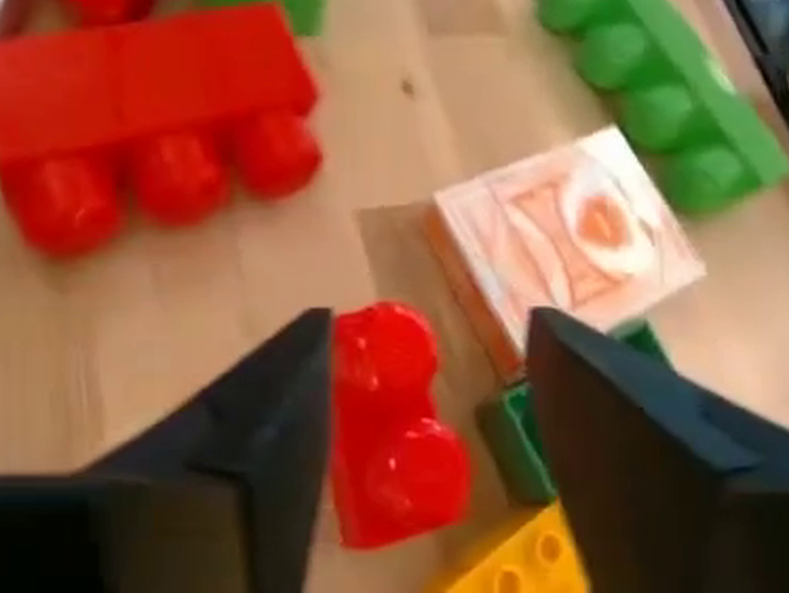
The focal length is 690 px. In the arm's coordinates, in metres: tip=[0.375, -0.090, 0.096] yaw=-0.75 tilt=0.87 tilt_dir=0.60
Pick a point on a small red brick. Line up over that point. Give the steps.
Small red brick: at (387, 421)
Spot straight below the gripper: (342, 432)
Error right in the picture ~ 0.011 m
Error up in the picture ~ 0.002 m
Picture right, in the arm's axes = (cos(yaw), sin(yaw)) = (cos(-0.75), sin(-0.75)) = (0.732, -0.682)
Picture up, in the arm's axes = (-sin(yaw), cos(yaw)) = (0.682, 0.732)
Move = error right * picture right + error up * picture up = 0.011 * (0.732, -0.682) + 0.002 * (0.682, 0.732) = (0.009, -0.006) m
Target = tip + move = (0.375, -0.090) + (0.009, -0.006) = (0.384, -0.096) m
Distance to move = sqrt(0.009**2 + (-0.006)**2) = 0.011 m
Already lined up (within 0.02 m)? 0.011 < 0.02, so yes
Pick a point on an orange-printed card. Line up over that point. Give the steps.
Orange-printed card: at (593, 239)
Spot straight below the gripper: (342, 432)
Error right in the picture ~ 0.094 m
Error up in the picture ~ 0.074 m
Picture right, in the arm's axes = (cos(yaw), sin(yaw)) = (cos(-0.75), sin(-0.75)) = (0.732, -0.682)
Picture up, in the arm's axes = (-sin(yaw), cos(yaw)) = (0.682, 0.732)
Move = error right * picture right + error up * picture up = 0.094 * (0.732, -0.682) + 0.074 * (0.682, 0.732) = (0.119, -0.010) m
Target = tip + move = (0.375, -0.090) + (0.119, -0.010) = (0.494, -0.100) m
Distance to move = sqrt(0.119**2 + (-0.010)**2) = 0.119 m
Already lined up (within 0.02 m)? 0.119 >= 0.02, so no
